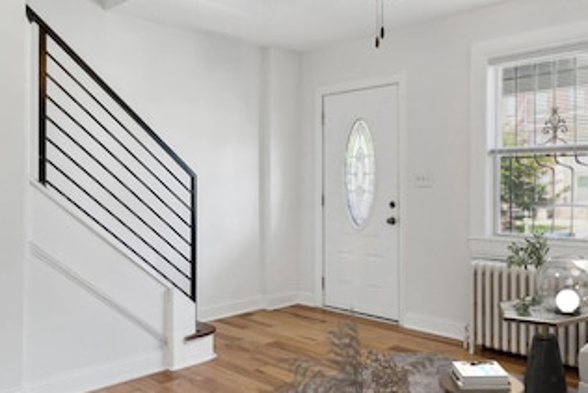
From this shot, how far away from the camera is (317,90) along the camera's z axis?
583 centimetres

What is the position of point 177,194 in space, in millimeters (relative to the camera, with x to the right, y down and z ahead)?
(-1003, -17, 5191)

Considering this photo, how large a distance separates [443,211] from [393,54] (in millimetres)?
1505

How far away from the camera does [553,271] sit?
10.5ft

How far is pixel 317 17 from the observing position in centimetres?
473

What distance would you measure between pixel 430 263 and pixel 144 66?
2.98 metres

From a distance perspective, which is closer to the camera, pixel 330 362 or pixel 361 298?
pixel 330 362

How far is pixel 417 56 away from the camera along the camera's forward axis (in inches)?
190

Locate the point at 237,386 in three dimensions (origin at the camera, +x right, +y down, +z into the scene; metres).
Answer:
(-0.34, 1.21, 3.66)

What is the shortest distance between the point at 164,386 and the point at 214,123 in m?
2.61

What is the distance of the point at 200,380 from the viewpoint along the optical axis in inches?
149

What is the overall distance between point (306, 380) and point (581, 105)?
3053mm

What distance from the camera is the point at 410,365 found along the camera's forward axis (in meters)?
1.92

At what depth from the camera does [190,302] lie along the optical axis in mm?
4136

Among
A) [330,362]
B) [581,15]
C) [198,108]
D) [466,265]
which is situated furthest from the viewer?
[198,108]

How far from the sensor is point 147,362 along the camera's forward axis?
400 cm

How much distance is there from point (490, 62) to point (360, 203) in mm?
1852

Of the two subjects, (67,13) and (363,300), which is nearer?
(67,13)

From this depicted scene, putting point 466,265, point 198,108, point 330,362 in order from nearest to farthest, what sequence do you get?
point 330,362 < point 466,265 < point 198,108

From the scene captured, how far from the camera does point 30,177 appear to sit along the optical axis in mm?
3553

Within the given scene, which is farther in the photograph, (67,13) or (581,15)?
(67,13)

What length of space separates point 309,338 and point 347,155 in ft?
6.08

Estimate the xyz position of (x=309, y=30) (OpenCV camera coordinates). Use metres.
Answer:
(0.17, -1.51, 5.15)
